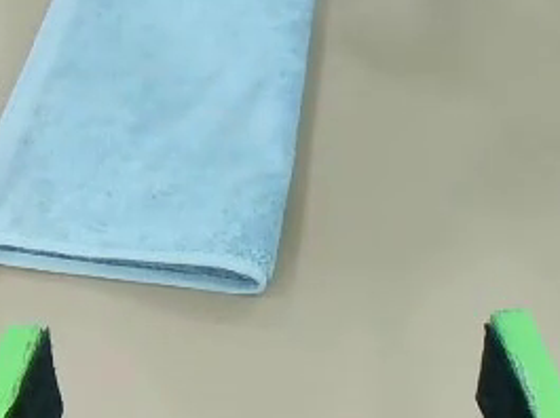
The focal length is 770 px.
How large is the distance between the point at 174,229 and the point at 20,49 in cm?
17.0

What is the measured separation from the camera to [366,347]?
379mm

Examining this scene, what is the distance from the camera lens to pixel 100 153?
1.409ft

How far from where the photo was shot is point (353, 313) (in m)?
0.39

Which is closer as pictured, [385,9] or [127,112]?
[127,112]

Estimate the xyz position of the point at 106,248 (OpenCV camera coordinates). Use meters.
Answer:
(-0.091, 0.021, 0.398)

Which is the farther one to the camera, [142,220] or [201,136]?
[201,136]

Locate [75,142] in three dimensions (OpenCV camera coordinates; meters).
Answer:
(-0.119, -0.037, 0.432)

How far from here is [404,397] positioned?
36.7cm

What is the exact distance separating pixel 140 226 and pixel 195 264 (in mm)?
39

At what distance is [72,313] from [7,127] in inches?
5.04

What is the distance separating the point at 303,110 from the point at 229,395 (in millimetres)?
178

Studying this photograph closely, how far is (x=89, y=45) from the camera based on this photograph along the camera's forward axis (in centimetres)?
47.0

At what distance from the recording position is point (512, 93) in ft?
1.54

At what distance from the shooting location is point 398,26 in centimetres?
49.1

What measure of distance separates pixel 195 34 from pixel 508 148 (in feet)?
0.68

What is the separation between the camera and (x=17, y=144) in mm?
430

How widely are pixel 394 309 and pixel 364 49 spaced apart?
0.18 m

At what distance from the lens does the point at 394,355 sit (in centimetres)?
37.7

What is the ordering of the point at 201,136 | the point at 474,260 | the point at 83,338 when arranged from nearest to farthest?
the point at 83,338
the point at 474,260
the point at 201,136

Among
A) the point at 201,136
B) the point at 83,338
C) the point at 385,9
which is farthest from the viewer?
the point at 385,9

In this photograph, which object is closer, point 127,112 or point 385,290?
point 385,290

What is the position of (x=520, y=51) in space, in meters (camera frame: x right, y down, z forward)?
(0.161, -0.103, 0.486)
